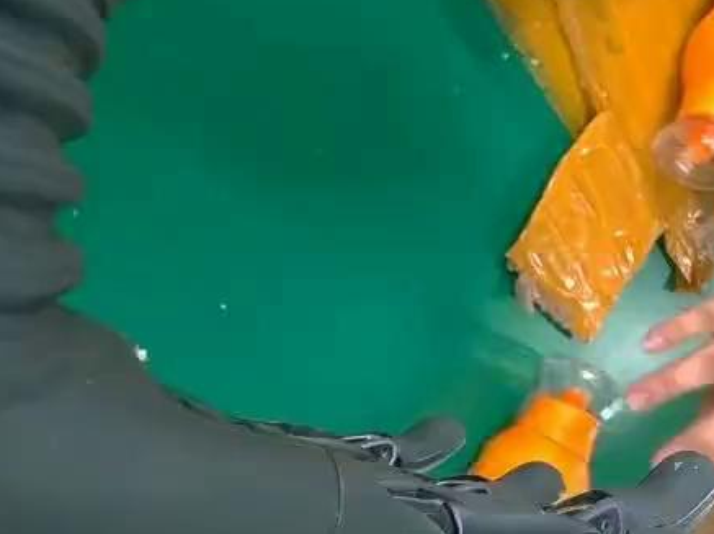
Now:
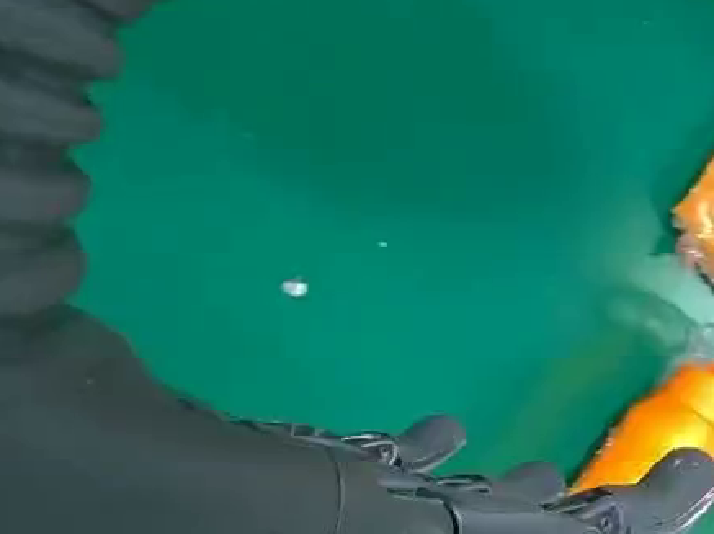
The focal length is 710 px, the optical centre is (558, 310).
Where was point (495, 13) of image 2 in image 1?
[313, 90]
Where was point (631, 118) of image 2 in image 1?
[455, 175]
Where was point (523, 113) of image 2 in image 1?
[351, 176]
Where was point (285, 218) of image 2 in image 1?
[121, 287]
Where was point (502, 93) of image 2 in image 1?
[328, 160]
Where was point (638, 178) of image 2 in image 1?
[469, 228]
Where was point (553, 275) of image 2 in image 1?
[398, 323]
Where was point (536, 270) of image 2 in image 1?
[382, 319]
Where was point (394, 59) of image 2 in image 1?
[219, 135]
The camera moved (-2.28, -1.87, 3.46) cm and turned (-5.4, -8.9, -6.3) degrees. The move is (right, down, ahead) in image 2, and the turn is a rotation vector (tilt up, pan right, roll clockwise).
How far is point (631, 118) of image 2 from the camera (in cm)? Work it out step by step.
In image 1: (455, 175)
Lens distortion: small
With the camera's turn undone = (455, 175) rotated by (5.4, 8.9, 6.3) degrees = (584, 101)
Shift in x = 584 − 631 = -47 px
Pixels from centre = 584 − 558 = 26 px
Depth = (focal length × move right − pixels from centre × move ahead) ÷ shift = (710 × (-2.28) − 26 × 3.46) ÷ (-47) = (-1618.8 − 89.96) ÷ (-47) = -1708.76 ÷ (-47) = 36.4 cm
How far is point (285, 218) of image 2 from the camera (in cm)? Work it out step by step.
In image 1: (121, 287)
Lens distortion: small
With the camera's turn undone = (121, 287) rotated by (5.4, 8.9, 6.3) degrees = (265, 185)
Shift in y = 185 − 218 = -33 px
Pixels from centre = 185 − 310 = -125 px
Depth = (focal length × move down − pixels from centre × move ahead) ÷ shift = (710 × (-1.87) − (-125) × 3.46) ÷ (-33) = (-1327.7 − (-432.5)) ÷ (-33) = -895.2 ÷ (-33) = 27.1 cm
